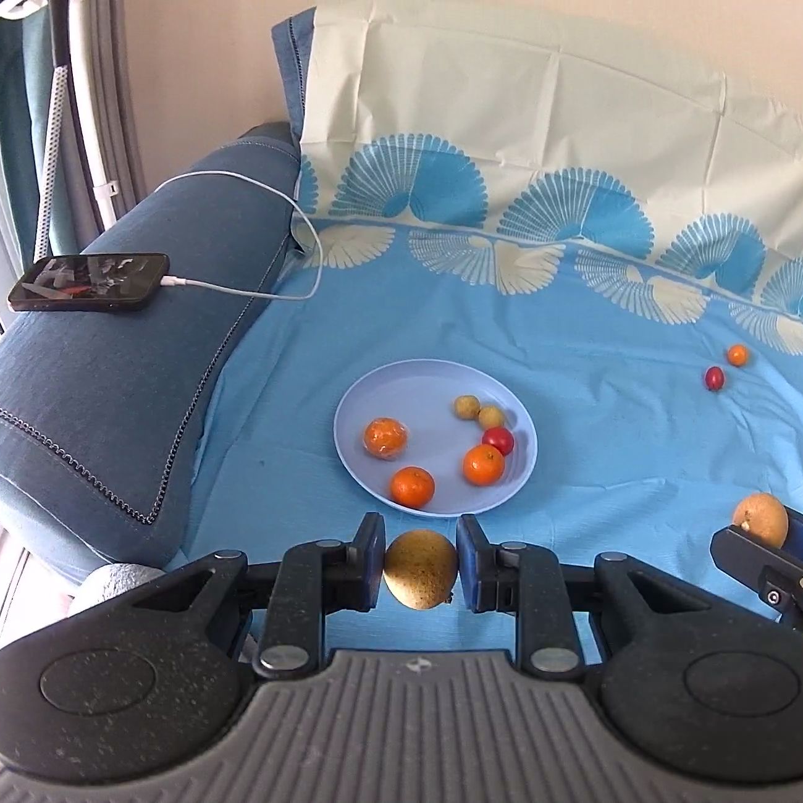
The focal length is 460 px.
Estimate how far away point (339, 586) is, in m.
0.097
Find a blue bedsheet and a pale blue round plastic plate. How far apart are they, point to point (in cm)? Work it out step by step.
Blue bedsheet: pixel (646, 458), depth: about 46.4 cm
Pale blue round plastic plate: pixel (412, 391), depth: about 48.7 cm
Difference across the image: about 26.7 cm
Depth difference = 48.7 - 46.4 = 2.3 cm
Total distance = sqrt(difference across the image^2 + depth difference^2) = sqrt(26.7^2 + 2.3^2) = 26.8 cm
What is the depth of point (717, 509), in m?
0.415
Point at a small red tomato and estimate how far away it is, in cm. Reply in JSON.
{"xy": [495, 436], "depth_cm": 43.8}
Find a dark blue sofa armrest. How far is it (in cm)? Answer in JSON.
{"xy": [80, 425], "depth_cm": 25.9}
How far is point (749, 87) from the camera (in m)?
0.517
